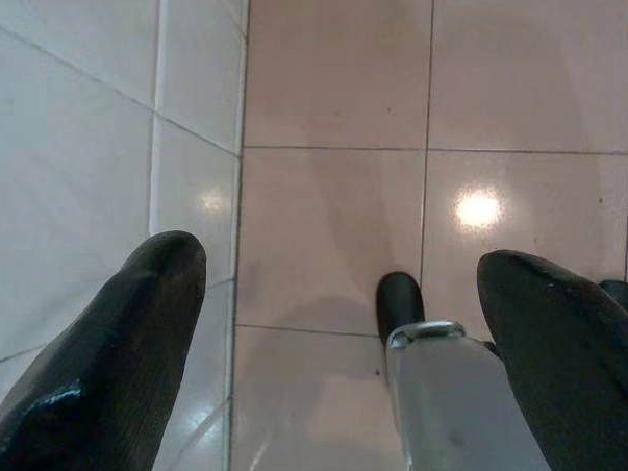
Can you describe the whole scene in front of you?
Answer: I'm looking down at a pinkish tiled floor beside a white tiled wall on the left. My two dark gripper fingers reach in from the lower left and lower right, and between them is a pale object with a shiny metallic rim and a dark rounded tip beyond it. Light reflects brightly off the glossy tiles.
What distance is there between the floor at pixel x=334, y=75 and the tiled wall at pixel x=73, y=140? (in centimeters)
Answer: Approximately 43.8 centimetres
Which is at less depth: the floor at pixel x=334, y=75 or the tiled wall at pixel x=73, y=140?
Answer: The tiled wall
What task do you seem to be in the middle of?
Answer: Unclear; perhaps moving through a tiled room
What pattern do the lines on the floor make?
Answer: A grid of thin dark lines
